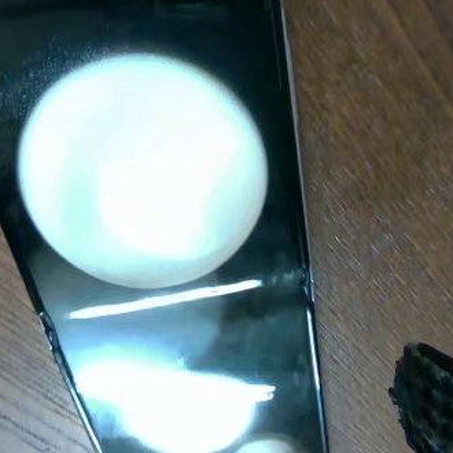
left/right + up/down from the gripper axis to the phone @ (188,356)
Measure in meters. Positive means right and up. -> (-0.002, -0.022)
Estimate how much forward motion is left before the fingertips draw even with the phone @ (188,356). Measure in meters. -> 0.025
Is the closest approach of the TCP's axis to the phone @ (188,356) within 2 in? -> yep
